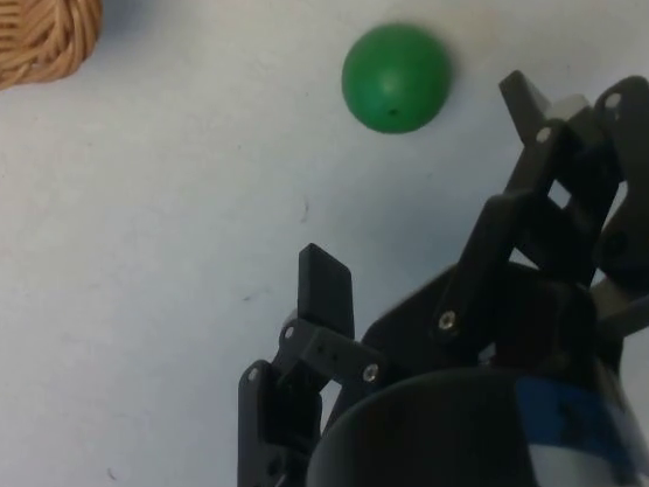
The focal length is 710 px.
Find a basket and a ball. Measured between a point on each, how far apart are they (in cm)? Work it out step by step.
Basket: at (25, 27), depth ≈ 25.2 cm
Ball: at (395, 77), depth ≈ 27.6 cm
Difference across the image ≈ 13.3 cm
Depth difference = 27.6 − 25.2 = 2.4 cm
Distance = √(difference across the image² + depth difference²) = √(13.3² + 2.4²) = 13.5 cm
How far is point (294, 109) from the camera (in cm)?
32.8
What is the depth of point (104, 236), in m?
0.384
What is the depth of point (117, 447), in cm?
52.3
